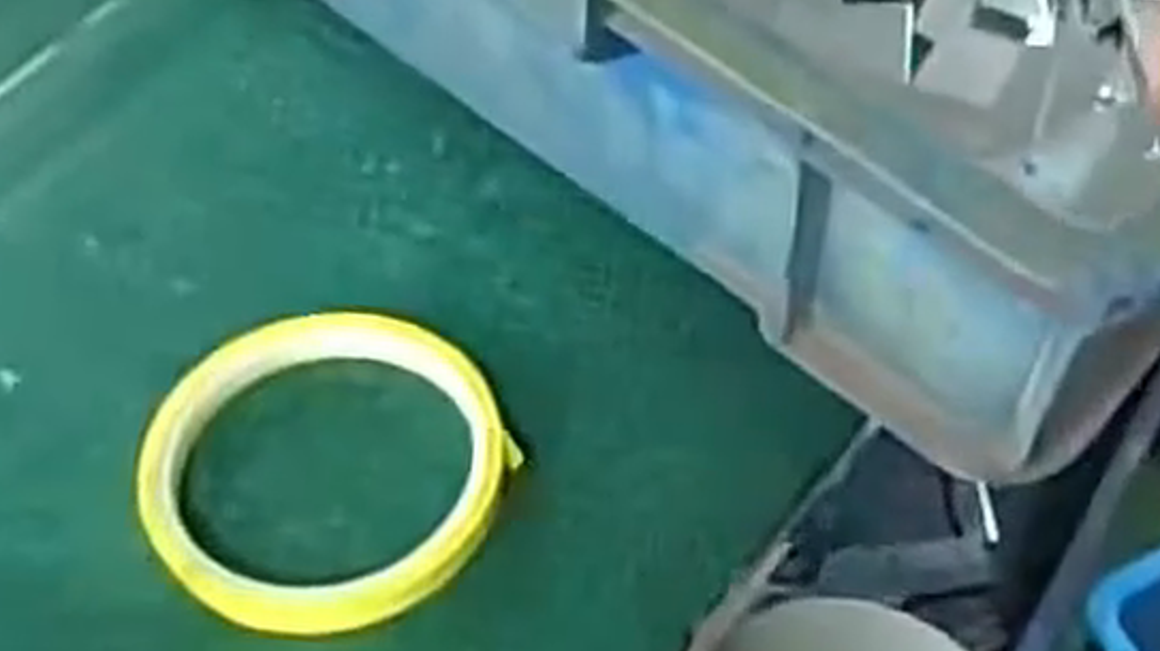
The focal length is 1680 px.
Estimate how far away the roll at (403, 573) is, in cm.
45.0
